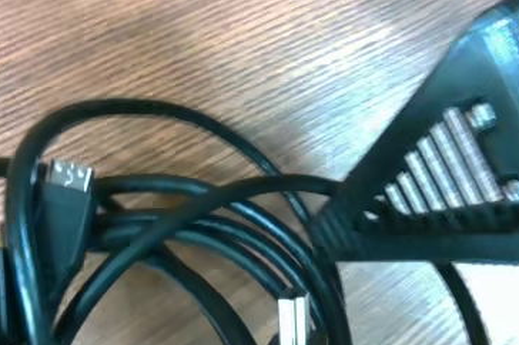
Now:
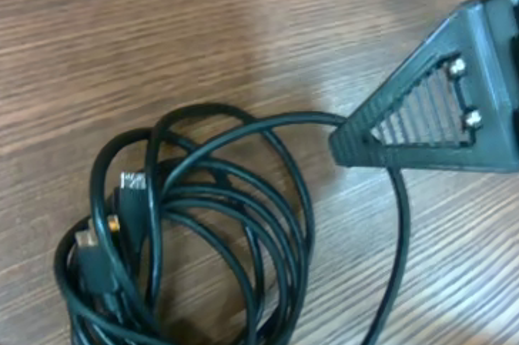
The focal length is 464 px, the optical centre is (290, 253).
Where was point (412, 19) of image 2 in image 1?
[416, 25]
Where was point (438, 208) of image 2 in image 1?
hidden
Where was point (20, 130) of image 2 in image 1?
out of view
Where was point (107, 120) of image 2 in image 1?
hidden
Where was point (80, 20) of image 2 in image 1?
out of view
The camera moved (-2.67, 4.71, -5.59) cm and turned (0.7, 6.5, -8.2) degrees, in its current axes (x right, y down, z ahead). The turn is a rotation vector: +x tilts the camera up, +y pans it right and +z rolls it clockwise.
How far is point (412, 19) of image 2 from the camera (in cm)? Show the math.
In image 1: (416, 25)
Lens distortion: small
With the camera's turn undone = (416, 25) rotated by (-0.7, -6.5, 8.2) degrees = (390, 54)
Parallax in y = 54 − 19 = 35 px
Pixels from centre = 54 − 253 = -199 px
Depth = (focal length × move down − pixels from centre × move ahead) / parallax = (464 × 4.71 − (-199) × (-5.59)) / 35 = (2185.44 − 1112.41) / 35 = 1073.03 / 35 = 30.7 cm
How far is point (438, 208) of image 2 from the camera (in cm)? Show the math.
In image 1: hidden, so can't triangulate
Estimated depth ≈ 32.3 cm
